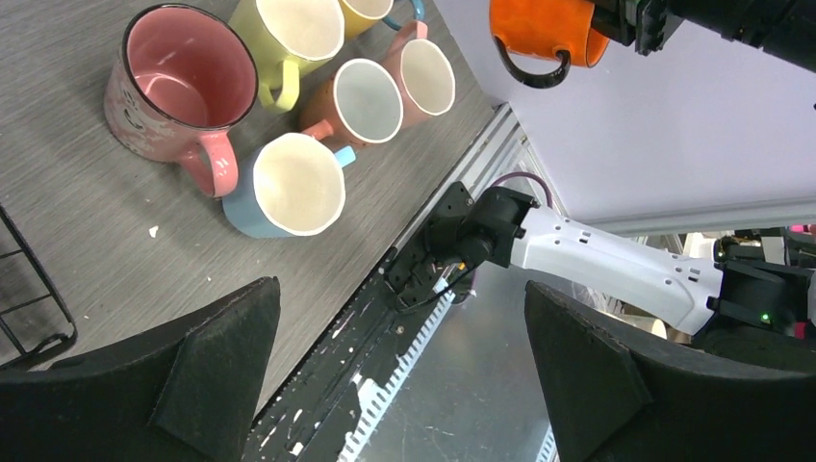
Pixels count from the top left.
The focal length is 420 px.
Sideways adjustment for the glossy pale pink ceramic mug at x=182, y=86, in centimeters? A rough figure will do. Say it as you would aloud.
left by twenty centimetres
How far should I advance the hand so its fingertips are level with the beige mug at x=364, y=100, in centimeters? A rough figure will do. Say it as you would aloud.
thirty centimetres
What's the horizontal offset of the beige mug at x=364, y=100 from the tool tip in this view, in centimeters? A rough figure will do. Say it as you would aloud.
left by four centimetres
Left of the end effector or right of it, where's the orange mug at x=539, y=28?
right
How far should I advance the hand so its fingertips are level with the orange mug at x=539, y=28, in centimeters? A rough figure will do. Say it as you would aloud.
twenty-four centimetres
